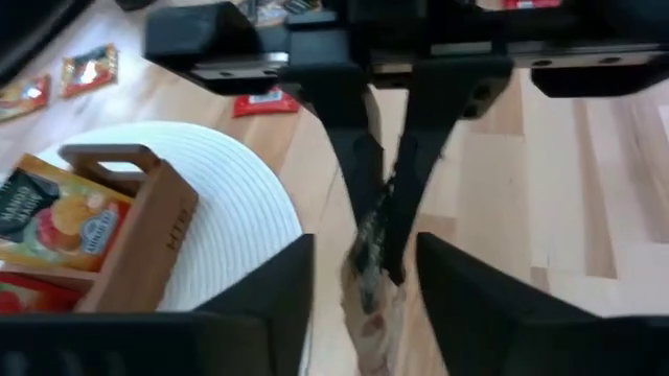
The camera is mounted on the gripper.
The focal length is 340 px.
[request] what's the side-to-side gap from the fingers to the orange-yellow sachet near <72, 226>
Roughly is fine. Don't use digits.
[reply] seven inches to the left
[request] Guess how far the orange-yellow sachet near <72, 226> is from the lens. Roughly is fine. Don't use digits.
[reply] nine inches
